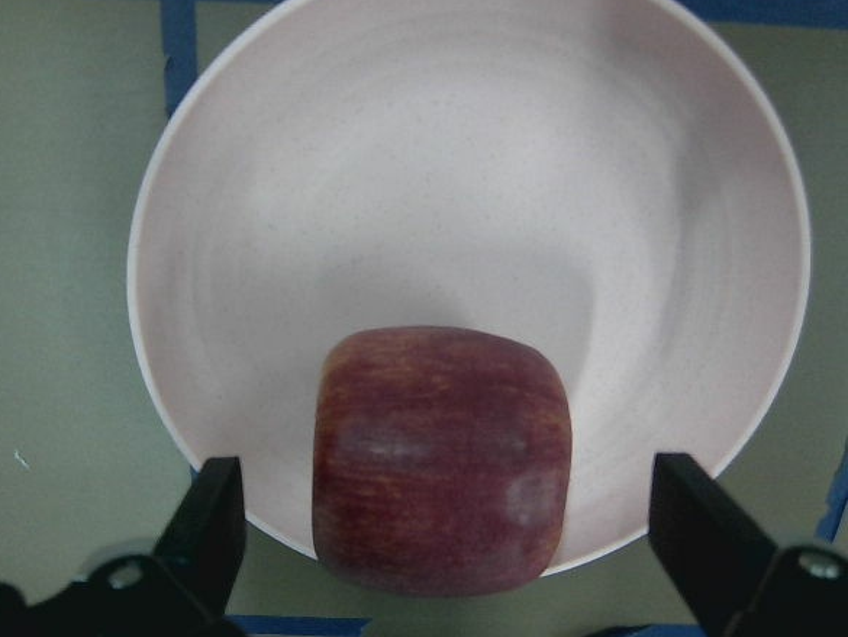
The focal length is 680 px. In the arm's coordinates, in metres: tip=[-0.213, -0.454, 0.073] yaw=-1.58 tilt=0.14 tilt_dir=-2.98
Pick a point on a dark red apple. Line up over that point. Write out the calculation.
Dark red apple: at (444, 436)
Spot straight below the gripper: (444, 474)
Error right in the picture ~ 0.001 m
Error up in the picture ~ 0.008 m
Picture right, in the arm's axes = (cos(yaw), sin(yaw)) = (cos(-1.58), sin(-1.58)) = (-0.009, -1.000)
Picture up, in the arm's axes = (-sin(yaw), cos(yaw)) = (1.000, -0.009)
Move = error right * picture right + error up * picture up = 0.001 * (-0.009, -1.000) + 0.008 * (1.000, -0.009) = (0.008, -0.001) m
Goal = tip + move = (-0.213, -0.454) + (0.008, -0.001) = (-0.205, -0.455) m
Length of the move = sqrt(0.008**2 + (-0.001)**2) = 0.008 m
Already lined up (within 0.02 m)? 0.008 < 0.02, so yes
